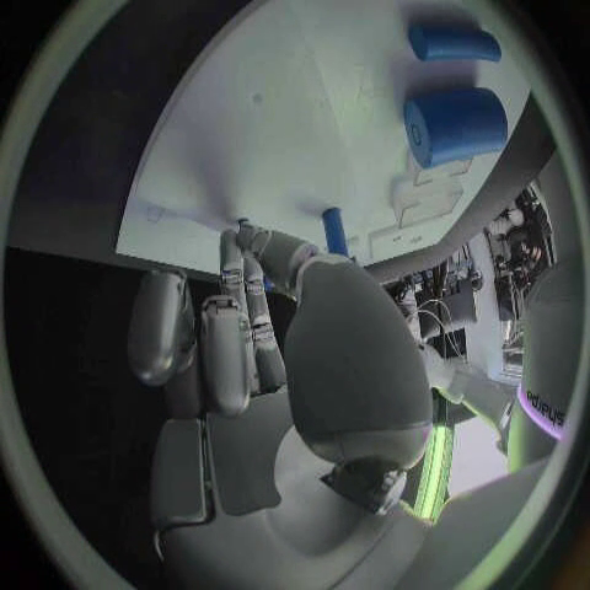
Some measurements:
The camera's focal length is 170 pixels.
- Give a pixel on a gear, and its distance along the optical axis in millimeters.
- I can't see the gear here.
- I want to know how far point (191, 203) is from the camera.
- Measured from the camera, point (191, 203) is 104 mm away.
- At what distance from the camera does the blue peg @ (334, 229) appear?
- From where the picture was taken, the blue peg @ (334, 229) is about 128 mm away.
